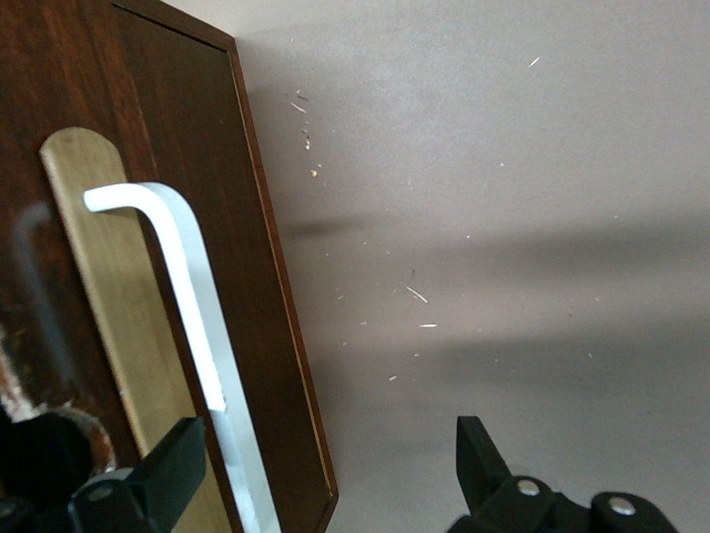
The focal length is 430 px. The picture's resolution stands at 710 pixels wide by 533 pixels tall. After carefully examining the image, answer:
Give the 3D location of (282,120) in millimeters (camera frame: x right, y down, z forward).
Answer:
(-49, -97, 275)

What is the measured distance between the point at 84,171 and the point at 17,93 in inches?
1.11

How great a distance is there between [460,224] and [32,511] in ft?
0.755

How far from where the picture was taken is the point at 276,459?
0.262 metres

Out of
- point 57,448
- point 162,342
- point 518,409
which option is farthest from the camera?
point 518,409

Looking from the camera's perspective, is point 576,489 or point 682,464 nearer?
point 682,464

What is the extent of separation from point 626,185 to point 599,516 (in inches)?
7.69

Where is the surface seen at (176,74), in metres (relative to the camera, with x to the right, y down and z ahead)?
(-0.091, -0.099, 0.215)

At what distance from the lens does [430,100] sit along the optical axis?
0.816 feet

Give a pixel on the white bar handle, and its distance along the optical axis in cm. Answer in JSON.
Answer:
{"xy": [183, 289], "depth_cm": 15.3}

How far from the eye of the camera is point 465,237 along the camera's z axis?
26.4 centimetres

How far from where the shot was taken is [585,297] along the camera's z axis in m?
0.255

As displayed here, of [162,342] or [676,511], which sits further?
[676,511]

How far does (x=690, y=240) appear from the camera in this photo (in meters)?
0.232

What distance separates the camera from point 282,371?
28.3 cm

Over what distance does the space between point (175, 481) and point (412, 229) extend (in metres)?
0.191

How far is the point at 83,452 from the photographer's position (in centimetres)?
14.5

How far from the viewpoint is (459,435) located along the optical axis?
146mm
